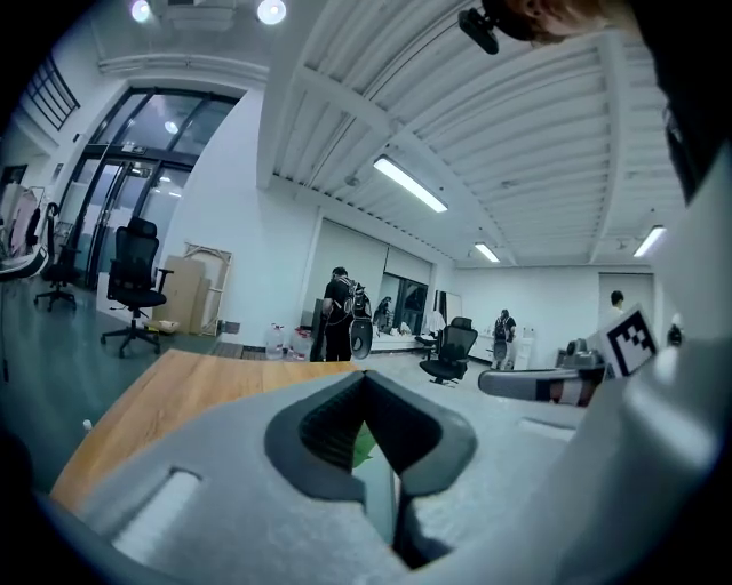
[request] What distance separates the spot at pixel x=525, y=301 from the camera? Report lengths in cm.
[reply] Looks like 352.2 centimetres.
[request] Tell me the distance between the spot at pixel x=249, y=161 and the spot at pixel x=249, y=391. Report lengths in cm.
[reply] Close to 330.5 centimetres.
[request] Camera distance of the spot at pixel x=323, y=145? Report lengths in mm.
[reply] The depth is 1750 millimetres.
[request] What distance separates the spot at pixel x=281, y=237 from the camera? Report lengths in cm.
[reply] I'd say 259.9 centimetres.
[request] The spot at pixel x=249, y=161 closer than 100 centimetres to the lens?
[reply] no
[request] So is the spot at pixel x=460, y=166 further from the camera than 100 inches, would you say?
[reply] no
